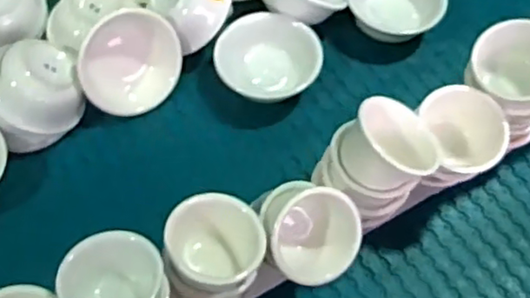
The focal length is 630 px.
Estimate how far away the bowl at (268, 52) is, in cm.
69.6
